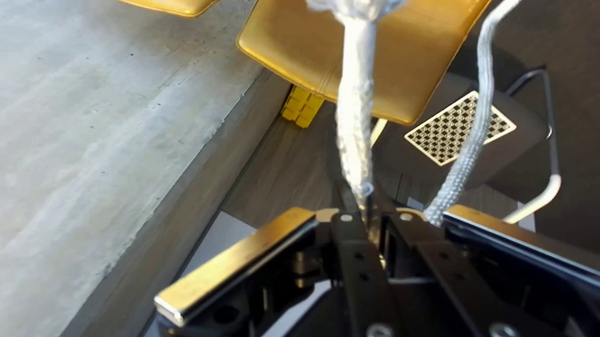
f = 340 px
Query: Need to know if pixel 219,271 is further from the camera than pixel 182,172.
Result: No
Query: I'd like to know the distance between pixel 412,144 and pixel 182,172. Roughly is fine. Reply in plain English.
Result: They're about 0.91 m apart.
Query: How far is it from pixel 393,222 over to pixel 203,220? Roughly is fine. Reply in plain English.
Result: 1.06 m
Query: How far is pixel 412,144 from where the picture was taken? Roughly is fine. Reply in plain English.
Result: It's 1.29 m away.
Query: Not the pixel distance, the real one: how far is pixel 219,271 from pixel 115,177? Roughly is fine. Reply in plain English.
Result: Estimated: 0.59 m.
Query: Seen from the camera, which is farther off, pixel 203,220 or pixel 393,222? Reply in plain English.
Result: It would be pixel 203,220.
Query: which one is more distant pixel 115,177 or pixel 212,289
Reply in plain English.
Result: Pixel 115,177 is farther.
